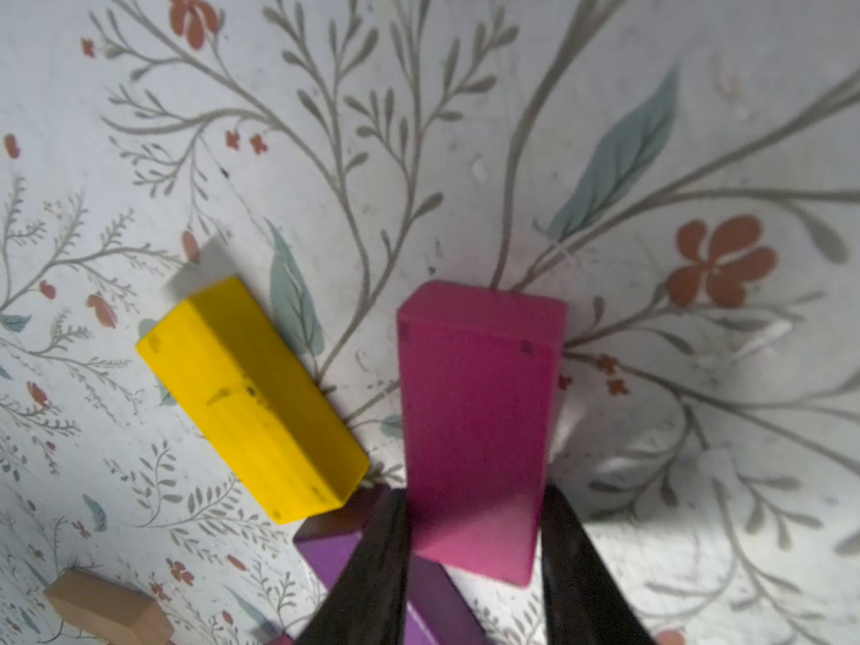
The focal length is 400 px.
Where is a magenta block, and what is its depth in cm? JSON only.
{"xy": [479, 338], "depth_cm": 6.8}
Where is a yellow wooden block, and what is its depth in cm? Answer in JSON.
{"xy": [216, 353], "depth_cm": 9.1}
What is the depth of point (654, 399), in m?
0.076
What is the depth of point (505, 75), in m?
0.064
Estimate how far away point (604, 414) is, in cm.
8.1
